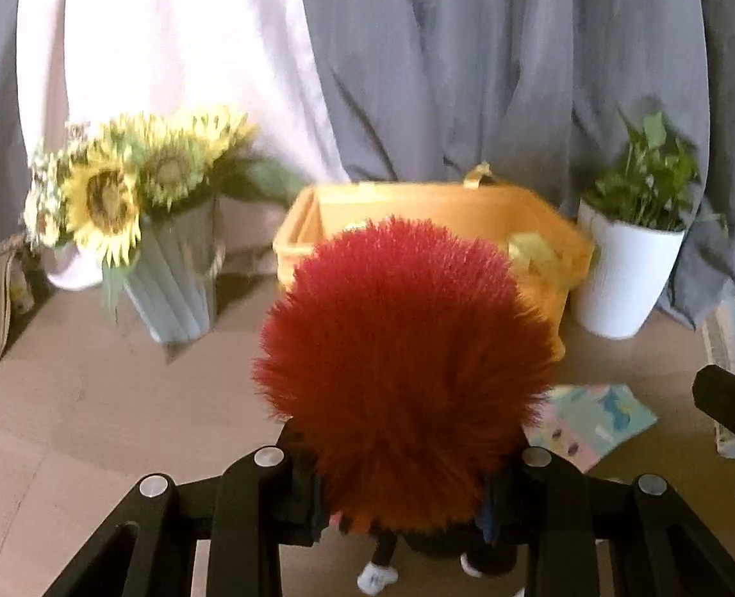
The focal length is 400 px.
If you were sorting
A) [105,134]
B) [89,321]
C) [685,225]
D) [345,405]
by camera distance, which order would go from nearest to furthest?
[345,405]
[105,134]
[685,225]
[89,321]

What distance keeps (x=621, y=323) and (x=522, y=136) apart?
0.854ft

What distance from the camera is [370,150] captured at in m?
0.54

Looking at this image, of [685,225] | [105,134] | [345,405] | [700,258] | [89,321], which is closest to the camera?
[345,405]

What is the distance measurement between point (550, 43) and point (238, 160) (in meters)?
0.40

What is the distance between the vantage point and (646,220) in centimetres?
36.8

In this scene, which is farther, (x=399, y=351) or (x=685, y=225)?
(x=685, y=225)

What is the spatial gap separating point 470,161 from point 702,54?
364mm

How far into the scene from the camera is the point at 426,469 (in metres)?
0.07

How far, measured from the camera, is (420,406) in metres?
0.08

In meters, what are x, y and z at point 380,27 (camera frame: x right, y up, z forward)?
(0.008, 0.307, 0.371)

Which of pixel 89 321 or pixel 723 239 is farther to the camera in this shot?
pixel 89 321

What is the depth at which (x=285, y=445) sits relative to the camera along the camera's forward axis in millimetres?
83

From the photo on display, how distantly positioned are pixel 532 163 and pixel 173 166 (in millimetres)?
409

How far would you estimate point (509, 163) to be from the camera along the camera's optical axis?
0.45 meters

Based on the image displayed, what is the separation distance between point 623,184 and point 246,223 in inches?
19.04

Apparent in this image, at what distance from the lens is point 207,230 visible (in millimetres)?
400

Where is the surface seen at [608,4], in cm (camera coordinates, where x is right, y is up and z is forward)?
(29.9, 37.7, 32.6)

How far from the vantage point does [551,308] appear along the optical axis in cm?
35.5

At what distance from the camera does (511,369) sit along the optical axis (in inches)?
3.15

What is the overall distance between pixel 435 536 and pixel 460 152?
0.45 m

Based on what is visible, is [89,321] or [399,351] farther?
[89,321]

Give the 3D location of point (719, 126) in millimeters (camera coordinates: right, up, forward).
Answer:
(442, 217, 311)
